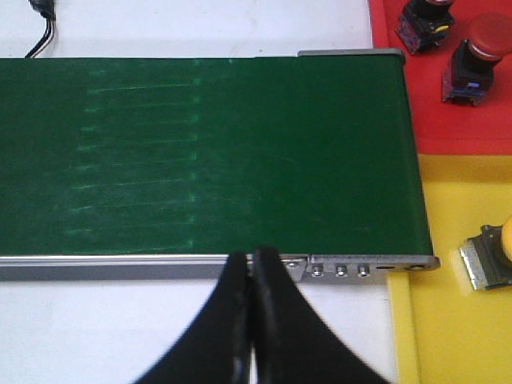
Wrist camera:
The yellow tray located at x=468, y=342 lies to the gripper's right.
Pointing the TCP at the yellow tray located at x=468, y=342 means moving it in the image down.
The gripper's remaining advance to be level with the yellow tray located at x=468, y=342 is seventeen centimetres.
